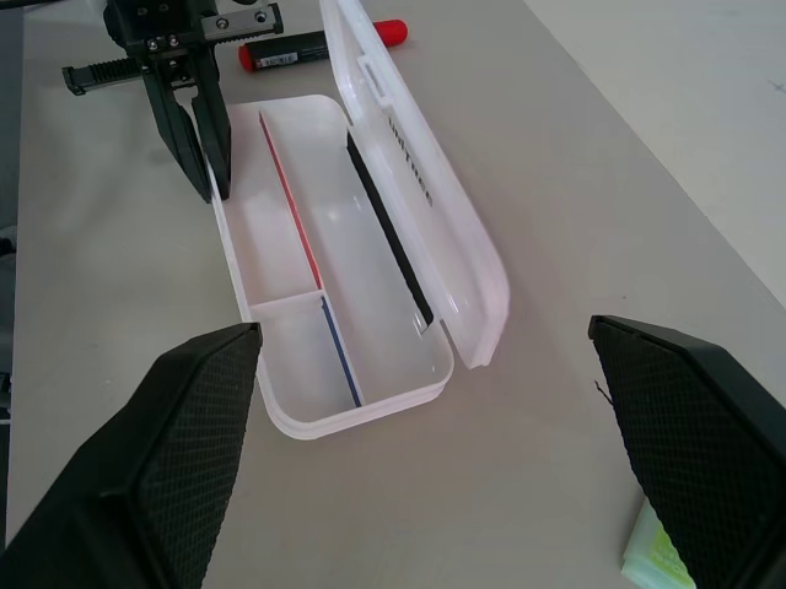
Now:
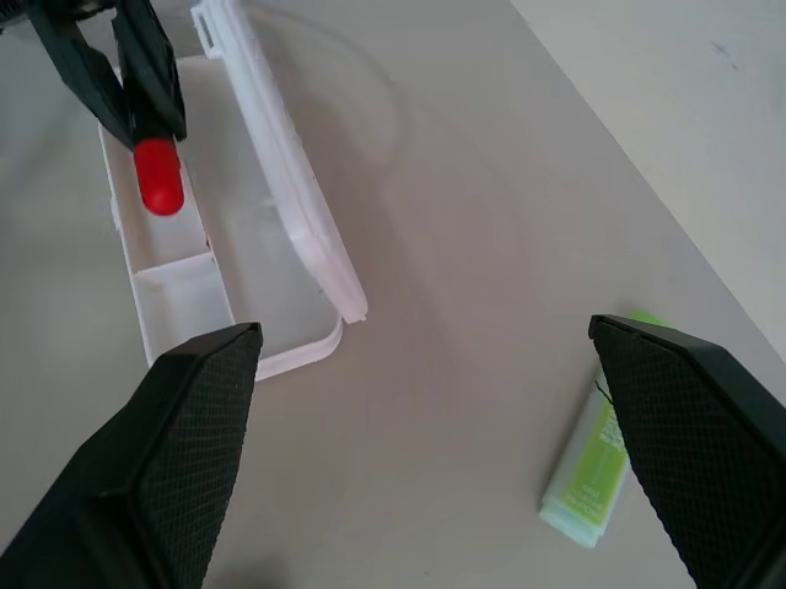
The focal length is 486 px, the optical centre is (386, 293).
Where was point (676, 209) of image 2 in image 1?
[743, 248]
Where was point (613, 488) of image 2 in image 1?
hidden
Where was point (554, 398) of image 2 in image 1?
hidden
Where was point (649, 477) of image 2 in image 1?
on the gripper
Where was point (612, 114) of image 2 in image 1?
[669, 153]
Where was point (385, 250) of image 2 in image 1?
hidden
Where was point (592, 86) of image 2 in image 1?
[647, 125]
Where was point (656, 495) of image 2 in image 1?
on the gripper
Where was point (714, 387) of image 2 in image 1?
on the gripper
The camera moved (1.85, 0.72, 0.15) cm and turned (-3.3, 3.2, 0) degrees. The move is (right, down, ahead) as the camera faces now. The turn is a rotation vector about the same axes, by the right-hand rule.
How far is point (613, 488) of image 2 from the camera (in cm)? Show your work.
In image 1: hidden, so can't triangulate
Estimated depth ≈ 19.1 cm
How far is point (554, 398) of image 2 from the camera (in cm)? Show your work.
In image 1: hidden, so can't triangulate
Estimated depth ≈ 21.8 cm
